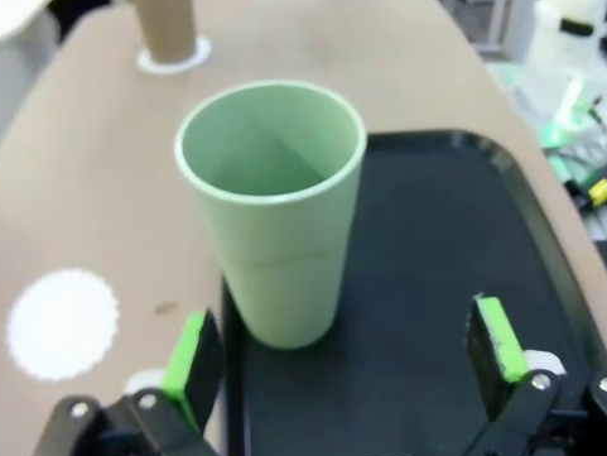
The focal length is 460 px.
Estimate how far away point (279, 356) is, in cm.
28.6
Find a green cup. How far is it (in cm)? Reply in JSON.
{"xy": [274, 210], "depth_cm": 18.0}
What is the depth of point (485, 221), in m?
0.361
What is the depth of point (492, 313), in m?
0.115
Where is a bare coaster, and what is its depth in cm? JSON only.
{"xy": [62, 324], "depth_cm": 30.2}
